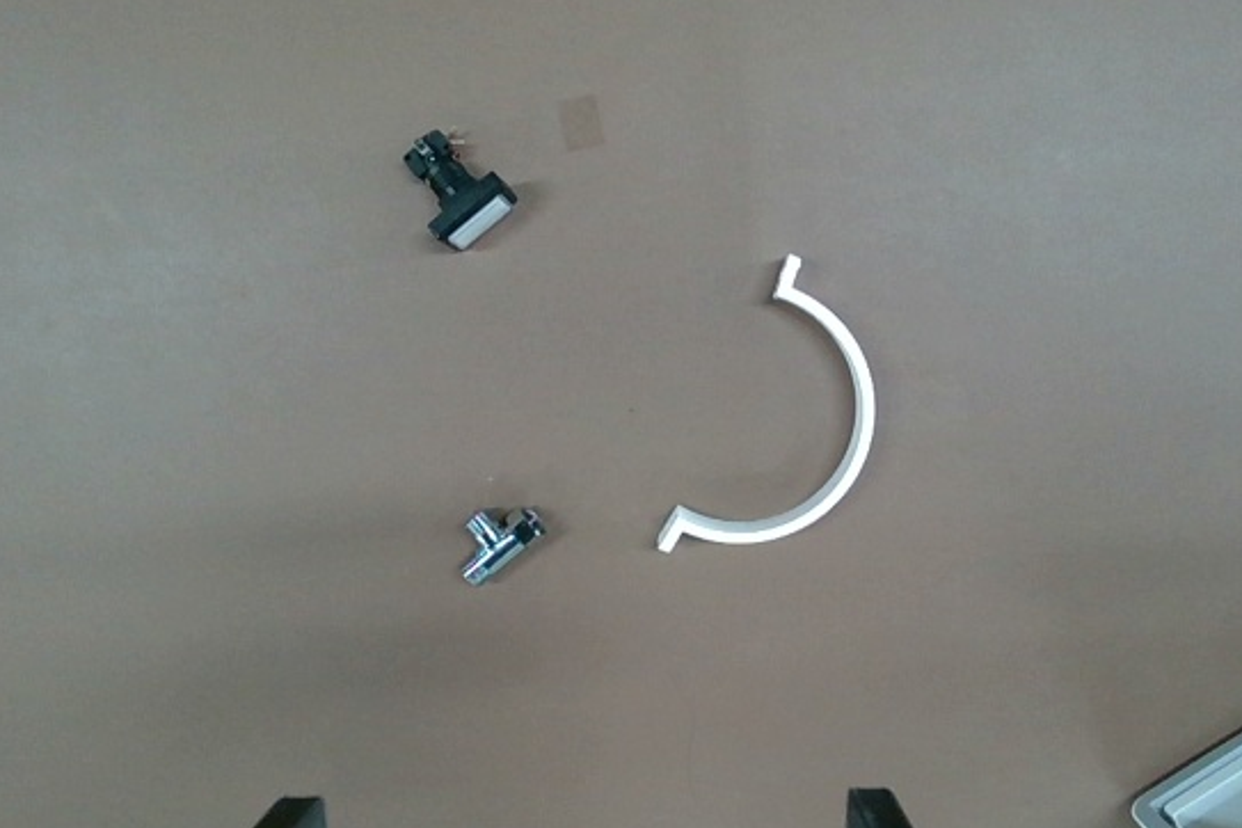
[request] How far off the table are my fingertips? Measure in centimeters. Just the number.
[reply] 40.5
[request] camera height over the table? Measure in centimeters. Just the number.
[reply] 55.6
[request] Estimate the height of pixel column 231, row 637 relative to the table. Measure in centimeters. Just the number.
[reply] 0.0
